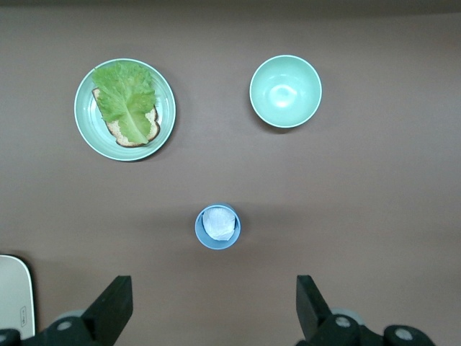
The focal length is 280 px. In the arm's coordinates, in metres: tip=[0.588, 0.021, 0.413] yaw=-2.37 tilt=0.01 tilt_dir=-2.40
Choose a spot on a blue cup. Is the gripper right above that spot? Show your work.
Blue cup: at (213, 244)
Where the gripper would land: (227, 188)
Gap right in the image ≈ -0.028 m
Gap up in the image ≈ -0.102 m
Image right, in the arm's axes = (cos(yaw), sin(yaw)) = (cos(-2.37), sin(-2.37)) = (-0.717, -0.697)
Image up, in the arm's axes = (-sin(yaw), cos(yaw)) = (0.697, -0.717)
Move = gap right × image right + gap up × image up = -0.028 × (-0.717, -0.697) + (-0.102) × (0.697, -0.717) = (-0.051, 0.093) m
Target = tip + move = (0.588, 0.021) + (-0.051, 0.093) = (0.537, 0.114) m
Distance to move = √((-0.051)² + 0.093²) = 0.106 m
Lined up (within 0.02 m)? 0.106 ≥ 0.02, so no
